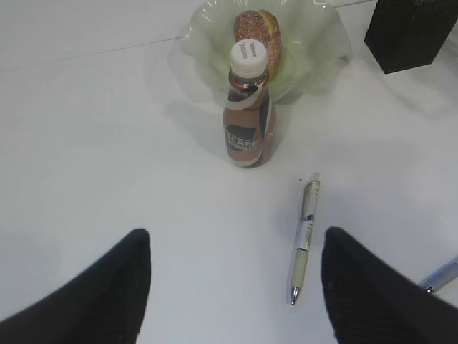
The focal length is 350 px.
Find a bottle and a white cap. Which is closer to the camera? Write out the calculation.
Bottle: at (248, 120), depth ~ 34.6 cm
White cap: at (248, 53), depth ~ 29.8 cm
Depths: 29.8 < 34.6
Closer to the camera: white cap
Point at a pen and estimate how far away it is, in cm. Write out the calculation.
Pixel: (309, 201)
Edges: (292, 304), (312, 178)
Size in pixels = sqrt((312 - 292)**2 + (304 - 178)**2) = 128 px
Actual size ~ 13.7 cm
Distance = focal length * actual size / size in pixels = 350 * 13.7 / 128 = 37.5 cm
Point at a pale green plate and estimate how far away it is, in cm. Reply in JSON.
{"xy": [315, 42], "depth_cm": 49.8}
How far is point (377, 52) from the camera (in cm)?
49.7
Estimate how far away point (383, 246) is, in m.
0.371
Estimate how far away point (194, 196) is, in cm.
41.2
